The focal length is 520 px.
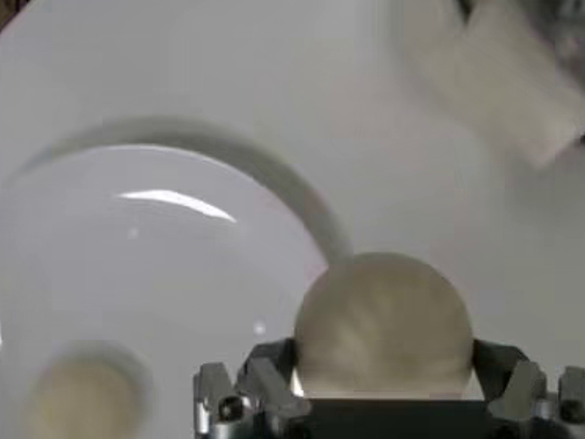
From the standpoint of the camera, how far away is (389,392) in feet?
0.705

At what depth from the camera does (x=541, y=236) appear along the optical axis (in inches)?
18.17

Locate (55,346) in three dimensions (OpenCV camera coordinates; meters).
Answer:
(-0.195, 0.106, 0.455)

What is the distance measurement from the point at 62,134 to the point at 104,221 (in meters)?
0.075

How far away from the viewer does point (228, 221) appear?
0.441 m

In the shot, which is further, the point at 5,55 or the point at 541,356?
the point at 541,356

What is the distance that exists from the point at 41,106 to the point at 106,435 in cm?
27.7

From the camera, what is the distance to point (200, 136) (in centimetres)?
44.1

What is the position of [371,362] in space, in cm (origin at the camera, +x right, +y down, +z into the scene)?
(3.5, 6.2, 21.8)

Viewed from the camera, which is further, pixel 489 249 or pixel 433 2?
pixel 489 249

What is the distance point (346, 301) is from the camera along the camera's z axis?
227 mm

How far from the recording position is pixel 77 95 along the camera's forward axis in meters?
0.433

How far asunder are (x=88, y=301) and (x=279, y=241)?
165 millimetres

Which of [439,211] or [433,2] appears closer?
[433,2]

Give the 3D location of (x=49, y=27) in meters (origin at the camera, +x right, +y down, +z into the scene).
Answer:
(-0.186, -0.148, 0.427)

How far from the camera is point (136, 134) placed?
17.27 inches

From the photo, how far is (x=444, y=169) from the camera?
1.480 feet

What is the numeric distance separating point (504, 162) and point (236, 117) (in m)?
0.242

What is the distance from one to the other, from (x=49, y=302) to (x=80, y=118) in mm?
153

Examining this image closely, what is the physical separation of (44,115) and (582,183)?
0.471 meters

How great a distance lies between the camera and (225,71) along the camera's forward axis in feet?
1.428
